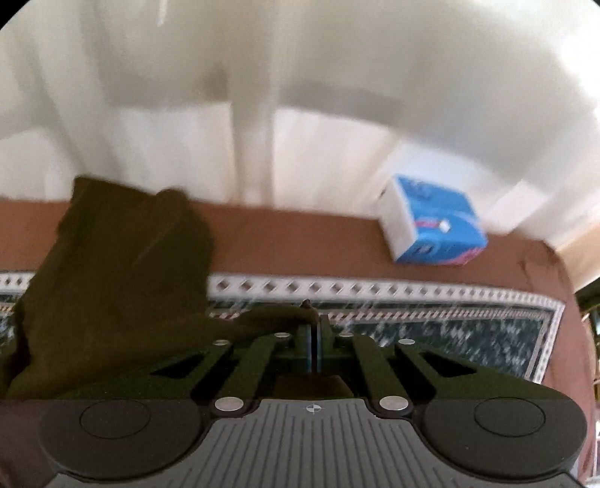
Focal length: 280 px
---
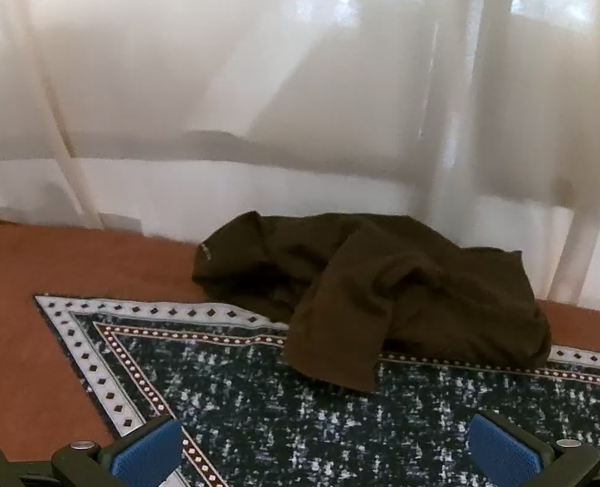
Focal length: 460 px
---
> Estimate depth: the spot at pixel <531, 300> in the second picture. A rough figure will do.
0.39 m
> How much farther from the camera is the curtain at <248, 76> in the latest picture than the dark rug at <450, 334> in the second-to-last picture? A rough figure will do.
0.15 m
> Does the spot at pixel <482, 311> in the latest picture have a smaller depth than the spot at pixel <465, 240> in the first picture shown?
No
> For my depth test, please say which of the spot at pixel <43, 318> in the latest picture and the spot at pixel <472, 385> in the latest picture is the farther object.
The spot at pixel <43, 318> in the latest picture
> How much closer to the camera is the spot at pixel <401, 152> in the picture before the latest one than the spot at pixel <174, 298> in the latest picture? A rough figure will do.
0.21 m
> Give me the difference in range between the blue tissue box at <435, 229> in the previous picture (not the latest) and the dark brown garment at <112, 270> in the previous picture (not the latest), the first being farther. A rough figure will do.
0.08 m
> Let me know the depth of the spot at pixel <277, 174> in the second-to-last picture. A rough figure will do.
0.29 m
